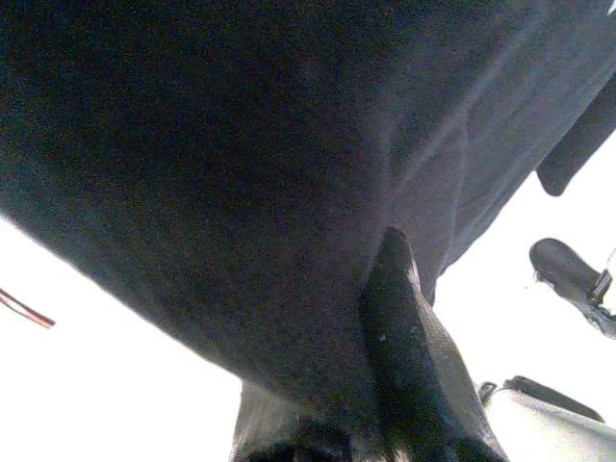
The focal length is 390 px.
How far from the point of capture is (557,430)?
0.276m

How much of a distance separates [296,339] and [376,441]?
0.019 meters

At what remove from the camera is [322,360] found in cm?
5.6

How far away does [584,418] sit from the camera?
28.1 centimetres

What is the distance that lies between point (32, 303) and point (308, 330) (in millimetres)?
1003

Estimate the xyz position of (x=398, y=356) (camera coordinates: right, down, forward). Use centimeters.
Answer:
(1.3, 1.8, 5.7)

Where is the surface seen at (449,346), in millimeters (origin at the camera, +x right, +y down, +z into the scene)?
(22, 17, 61)

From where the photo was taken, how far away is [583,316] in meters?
0.686

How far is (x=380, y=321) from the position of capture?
0.060 m

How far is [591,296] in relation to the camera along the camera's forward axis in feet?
2.123

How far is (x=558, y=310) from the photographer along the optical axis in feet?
2.297

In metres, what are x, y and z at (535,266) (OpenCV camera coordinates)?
(0.428, 0.057, 0.718)

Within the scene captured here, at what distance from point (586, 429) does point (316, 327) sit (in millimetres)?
309

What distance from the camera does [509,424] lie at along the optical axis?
311 mm

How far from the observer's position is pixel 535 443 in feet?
0.931
